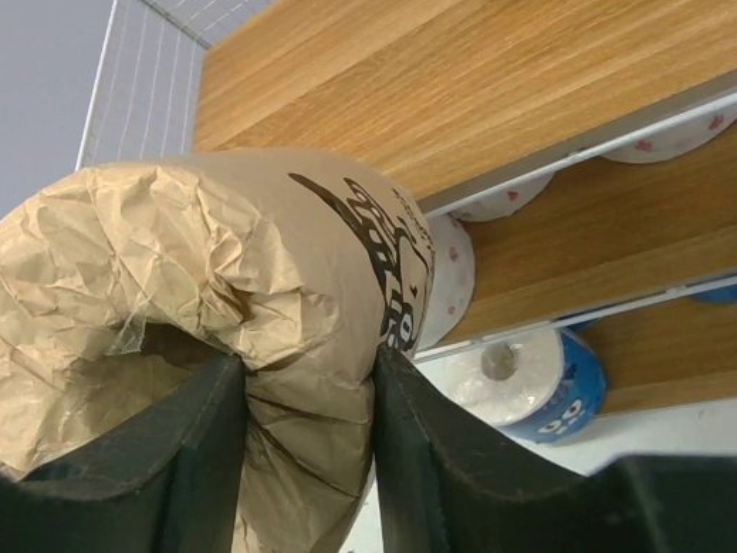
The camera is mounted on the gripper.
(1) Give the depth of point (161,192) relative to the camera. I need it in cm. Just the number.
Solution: 11.8
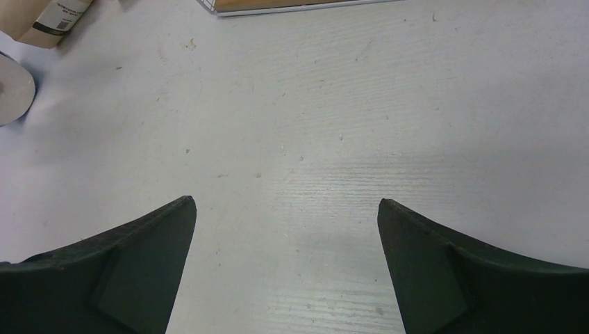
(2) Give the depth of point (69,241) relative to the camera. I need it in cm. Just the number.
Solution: 37.3
